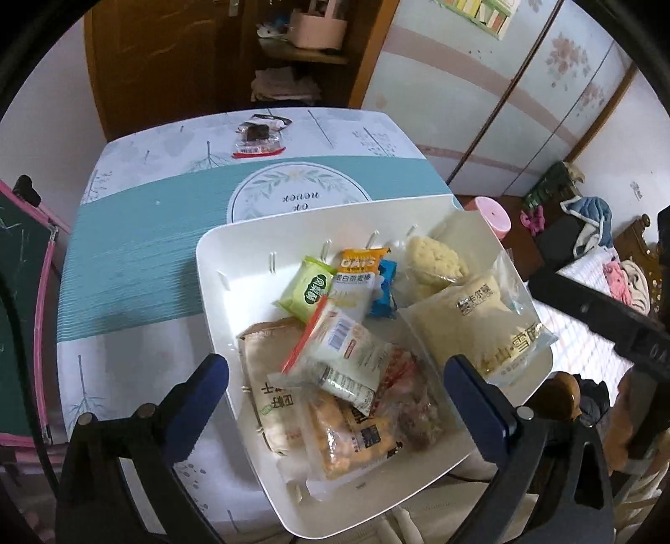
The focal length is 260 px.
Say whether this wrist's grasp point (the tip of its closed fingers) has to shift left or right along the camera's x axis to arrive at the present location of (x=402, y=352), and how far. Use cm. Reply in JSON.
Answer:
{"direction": "right", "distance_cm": 5.9}

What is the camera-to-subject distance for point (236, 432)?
201 millimetres

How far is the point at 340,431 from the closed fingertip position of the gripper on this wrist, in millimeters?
87

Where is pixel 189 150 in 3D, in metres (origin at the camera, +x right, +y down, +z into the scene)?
(-0.243, -0.224, 0.343)

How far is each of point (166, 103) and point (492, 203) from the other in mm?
1868

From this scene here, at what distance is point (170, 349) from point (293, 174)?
289 millimetres

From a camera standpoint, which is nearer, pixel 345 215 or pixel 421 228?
pixel 345 215

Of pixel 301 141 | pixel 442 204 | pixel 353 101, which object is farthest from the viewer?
pixel 353 101

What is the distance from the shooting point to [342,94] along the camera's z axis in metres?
0.782

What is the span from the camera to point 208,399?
8.4 centimetres

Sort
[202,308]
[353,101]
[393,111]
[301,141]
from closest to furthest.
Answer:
[202,308], [301,141], [353,101], [393,111]

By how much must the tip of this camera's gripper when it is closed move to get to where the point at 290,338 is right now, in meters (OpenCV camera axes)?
(-0.040, 0.018, 0.109)

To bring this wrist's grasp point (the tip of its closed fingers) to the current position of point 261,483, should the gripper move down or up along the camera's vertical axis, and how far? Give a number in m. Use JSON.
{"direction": "down", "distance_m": 0.088}

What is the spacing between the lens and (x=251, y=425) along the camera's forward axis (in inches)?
6.84

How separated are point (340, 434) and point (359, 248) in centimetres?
20.3

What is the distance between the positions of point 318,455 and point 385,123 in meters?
0.626

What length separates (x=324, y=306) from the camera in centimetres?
20.8

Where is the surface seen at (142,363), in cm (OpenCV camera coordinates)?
(-19.8, 8.3, 20.3)

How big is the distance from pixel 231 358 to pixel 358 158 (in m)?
0.374

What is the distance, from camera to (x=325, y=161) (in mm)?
388

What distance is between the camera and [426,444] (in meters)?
0.199

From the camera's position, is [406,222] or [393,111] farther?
[393,111]

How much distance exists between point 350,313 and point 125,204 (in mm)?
355

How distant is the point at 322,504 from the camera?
15.7cm

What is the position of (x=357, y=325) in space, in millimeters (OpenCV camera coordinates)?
(20, 35, 210)

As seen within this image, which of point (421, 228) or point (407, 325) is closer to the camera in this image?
point (407, 325)

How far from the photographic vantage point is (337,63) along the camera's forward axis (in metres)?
0.660
